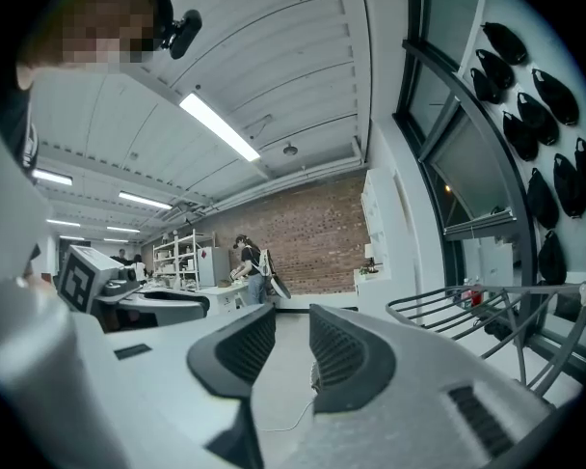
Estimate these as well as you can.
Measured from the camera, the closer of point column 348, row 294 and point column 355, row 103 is point column 355, row 103.
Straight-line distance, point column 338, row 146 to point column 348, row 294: 2.61 meters.
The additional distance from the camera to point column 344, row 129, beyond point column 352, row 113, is 0.31 meters.
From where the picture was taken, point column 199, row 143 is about 1.73 meters away.
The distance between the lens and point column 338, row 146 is 2.29 meters.
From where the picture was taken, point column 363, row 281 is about 1.39 meters away.
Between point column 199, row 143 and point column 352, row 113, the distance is 2.22 meters.
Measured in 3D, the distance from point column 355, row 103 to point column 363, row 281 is 2.18 meters.
